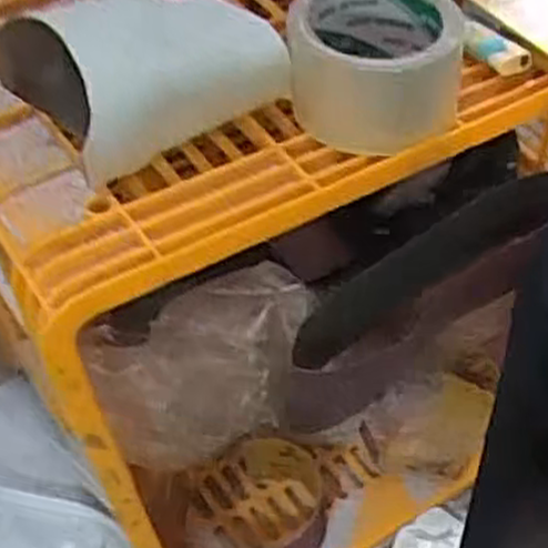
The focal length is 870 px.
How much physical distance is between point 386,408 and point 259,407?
151mm

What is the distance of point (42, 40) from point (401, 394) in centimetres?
53.9

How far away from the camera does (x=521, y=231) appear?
1008 millimetres

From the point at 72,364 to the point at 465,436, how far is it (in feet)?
1.74

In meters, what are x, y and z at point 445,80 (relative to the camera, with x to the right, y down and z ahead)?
(0.097, -0.105, 0.498)

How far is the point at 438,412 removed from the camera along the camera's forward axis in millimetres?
904

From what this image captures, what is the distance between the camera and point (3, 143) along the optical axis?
0.55m

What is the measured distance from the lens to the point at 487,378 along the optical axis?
3.024 feet

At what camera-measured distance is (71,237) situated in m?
0.49

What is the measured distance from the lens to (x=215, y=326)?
0.84 meters

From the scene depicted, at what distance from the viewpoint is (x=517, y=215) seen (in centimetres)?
99.9

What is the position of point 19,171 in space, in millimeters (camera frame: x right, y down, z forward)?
(-142, -55, 547)

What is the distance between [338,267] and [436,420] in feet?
0.67

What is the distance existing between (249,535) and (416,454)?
7.40 inches

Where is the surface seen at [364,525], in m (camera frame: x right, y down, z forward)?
(0.088, 0.246, 0.829)

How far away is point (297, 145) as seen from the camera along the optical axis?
20.82 inches

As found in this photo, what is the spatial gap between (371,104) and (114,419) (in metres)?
0.38

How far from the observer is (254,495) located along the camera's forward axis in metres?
0.87
